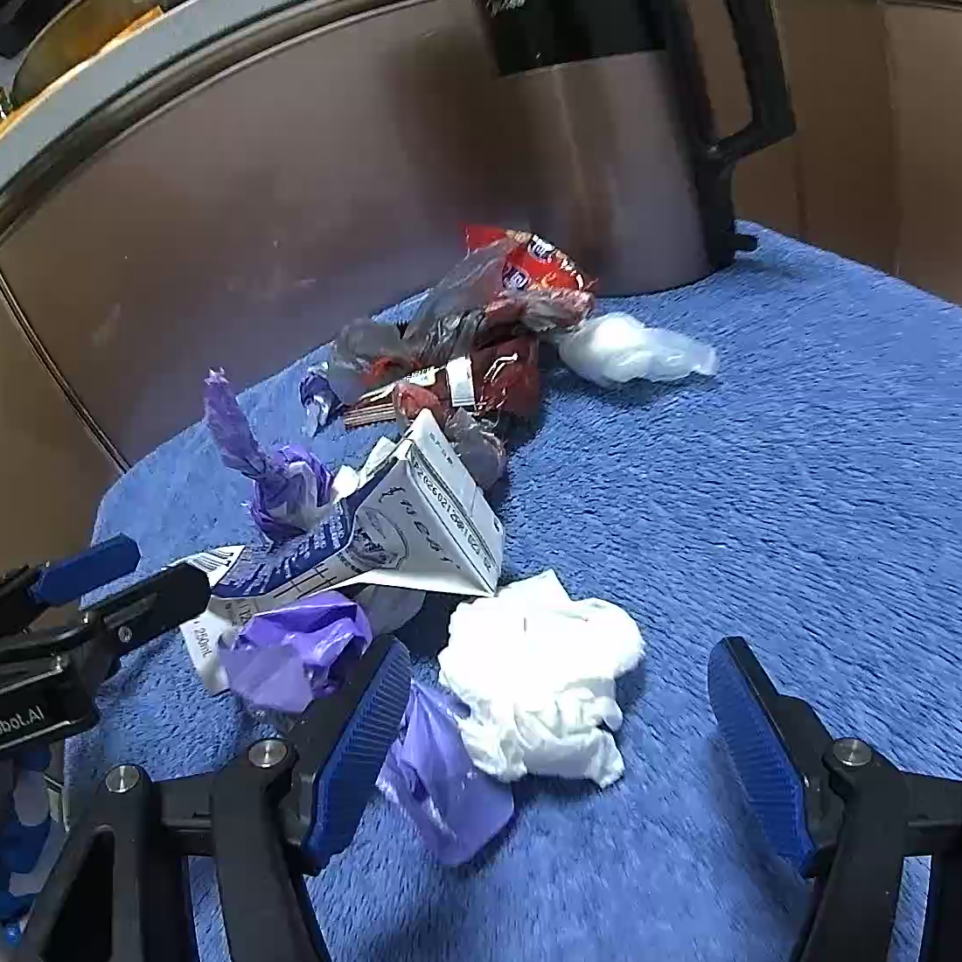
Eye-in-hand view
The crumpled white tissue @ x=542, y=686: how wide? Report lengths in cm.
5.1 centimeters.
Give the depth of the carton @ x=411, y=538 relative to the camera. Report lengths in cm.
15.8 centimeters.
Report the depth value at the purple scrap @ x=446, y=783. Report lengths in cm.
13.0 centimeters.
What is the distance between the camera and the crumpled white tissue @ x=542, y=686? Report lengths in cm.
13.4 centimeters.
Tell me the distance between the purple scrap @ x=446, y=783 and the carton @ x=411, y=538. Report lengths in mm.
72 millimeters.
